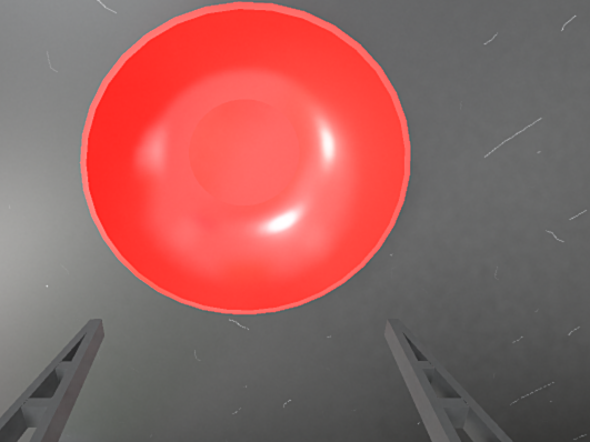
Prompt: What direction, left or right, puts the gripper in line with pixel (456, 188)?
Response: right

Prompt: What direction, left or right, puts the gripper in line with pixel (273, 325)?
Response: right

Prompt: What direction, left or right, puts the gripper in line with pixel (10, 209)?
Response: left

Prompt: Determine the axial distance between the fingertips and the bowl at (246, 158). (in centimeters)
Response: approximately 18 centimeters

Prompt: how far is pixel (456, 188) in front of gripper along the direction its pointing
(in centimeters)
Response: approximately 19 centimeters

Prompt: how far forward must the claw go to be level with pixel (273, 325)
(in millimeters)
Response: approximately 185 millimeters

